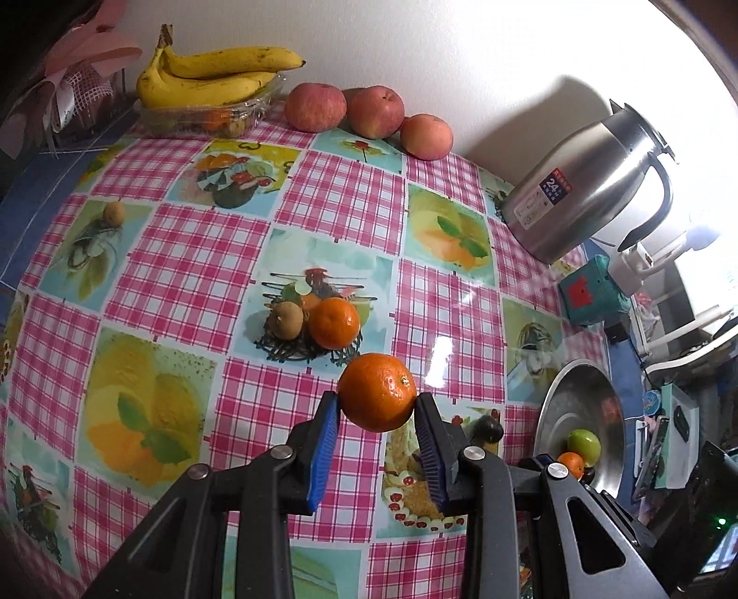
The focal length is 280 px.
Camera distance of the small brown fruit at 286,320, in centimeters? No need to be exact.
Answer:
Approximately 19 cm.
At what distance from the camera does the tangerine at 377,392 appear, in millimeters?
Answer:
114 mm.
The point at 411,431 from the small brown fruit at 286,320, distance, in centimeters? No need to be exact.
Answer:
Just about 13 cm.
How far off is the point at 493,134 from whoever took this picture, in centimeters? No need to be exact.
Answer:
Close to 34 cm.
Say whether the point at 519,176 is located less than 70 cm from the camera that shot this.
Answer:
yes
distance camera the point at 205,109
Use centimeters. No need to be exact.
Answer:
21 cm from the camera.
